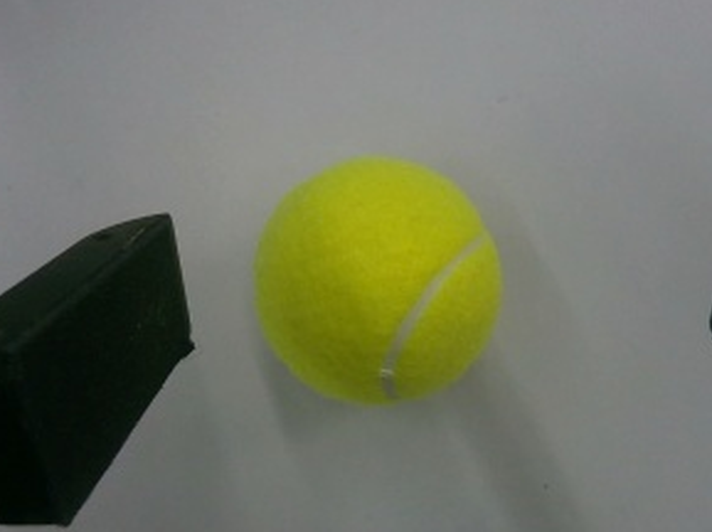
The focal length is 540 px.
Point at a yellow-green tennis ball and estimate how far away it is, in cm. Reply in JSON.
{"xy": [378, 257], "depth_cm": 11.9}
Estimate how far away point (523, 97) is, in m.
0.210
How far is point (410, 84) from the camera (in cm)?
21.1
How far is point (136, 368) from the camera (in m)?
0.076
